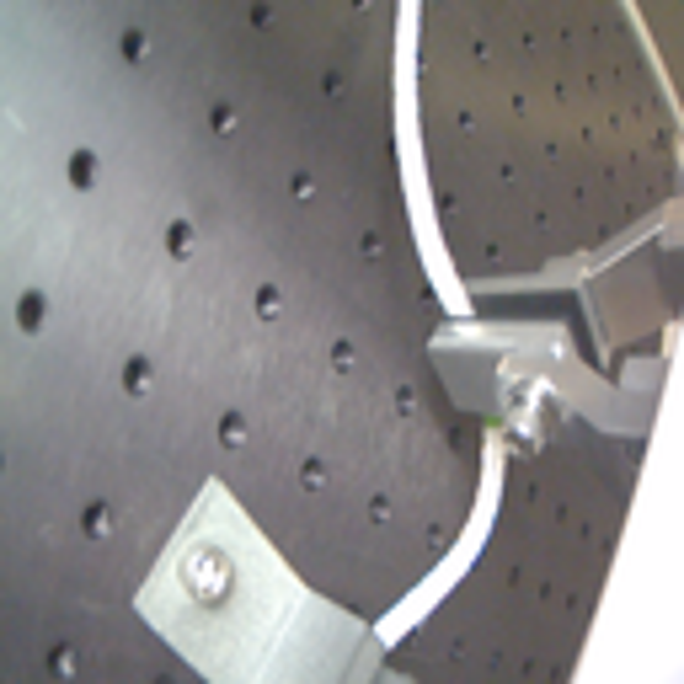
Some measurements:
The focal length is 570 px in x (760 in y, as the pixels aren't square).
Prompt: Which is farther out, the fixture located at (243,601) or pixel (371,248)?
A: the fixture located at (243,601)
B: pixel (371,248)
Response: B

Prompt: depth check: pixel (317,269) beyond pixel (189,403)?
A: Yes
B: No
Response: A

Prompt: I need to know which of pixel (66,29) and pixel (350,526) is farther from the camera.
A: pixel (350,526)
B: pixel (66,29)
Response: A

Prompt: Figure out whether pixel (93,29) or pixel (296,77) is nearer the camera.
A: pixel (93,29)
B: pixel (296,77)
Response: A

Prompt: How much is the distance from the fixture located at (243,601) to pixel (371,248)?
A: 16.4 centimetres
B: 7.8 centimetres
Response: B

